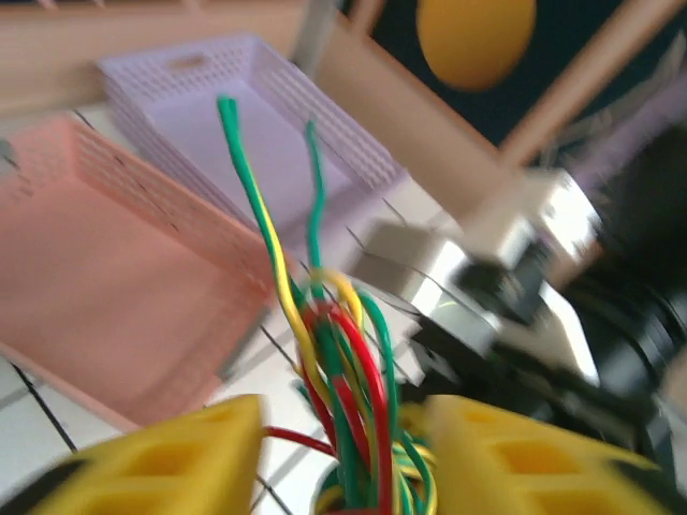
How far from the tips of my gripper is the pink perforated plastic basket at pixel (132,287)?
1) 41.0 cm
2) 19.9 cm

1

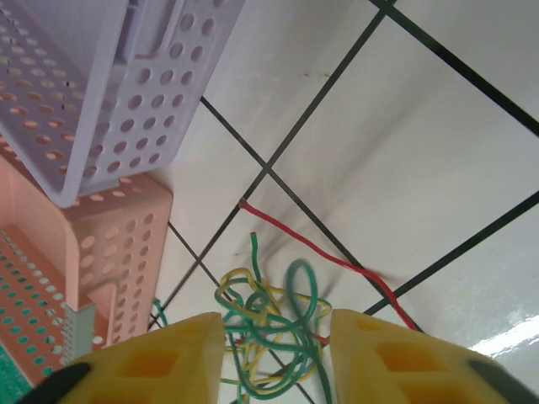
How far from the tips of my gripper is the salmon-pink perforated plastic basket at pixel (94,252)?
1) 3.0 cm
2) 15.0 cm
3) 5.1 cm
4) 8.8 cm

2

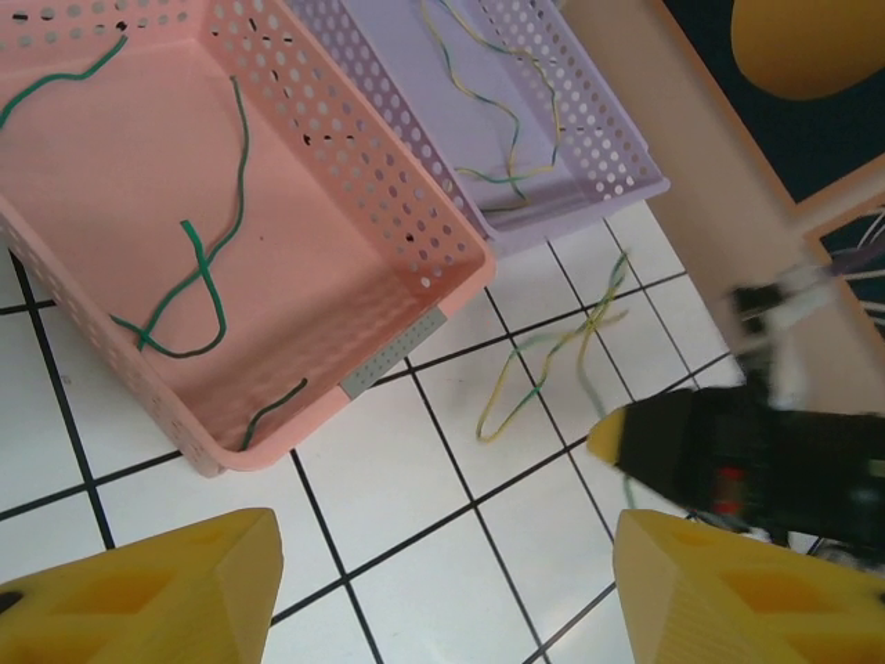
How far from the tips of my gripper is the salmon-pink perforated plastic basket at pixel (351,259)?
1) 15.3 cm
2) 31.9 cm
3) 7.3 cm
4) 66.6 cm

2

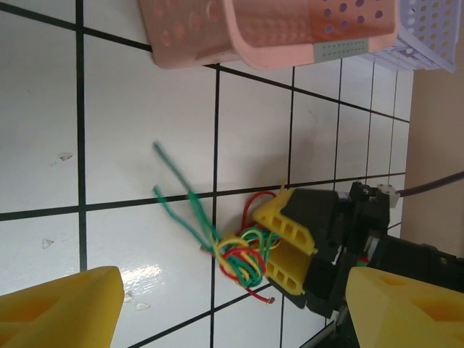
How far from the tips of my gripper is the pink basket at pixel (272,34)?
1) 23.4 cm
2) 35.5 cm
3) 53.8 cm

1

